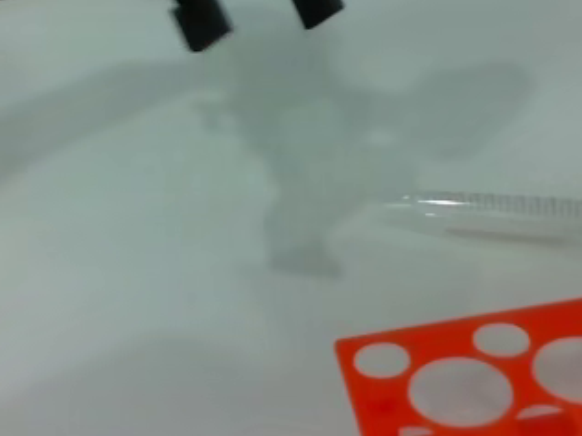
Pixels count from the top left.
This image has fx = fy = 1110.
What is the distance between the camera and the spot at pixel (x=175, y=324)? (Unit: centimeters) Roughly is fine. 46 cm
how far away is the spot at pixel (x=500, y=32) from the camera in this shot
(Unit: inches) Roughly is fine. 26 in
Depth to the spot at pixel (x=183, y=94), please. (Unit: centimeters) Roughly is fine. 62 cm
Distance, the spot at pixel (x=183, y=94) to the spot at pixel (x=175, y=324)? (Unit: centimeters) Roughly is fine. 20 cm
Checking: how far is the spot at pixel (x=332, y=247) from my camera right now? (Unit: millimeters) 498 mm
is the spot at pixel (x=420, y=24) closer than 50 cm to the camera no
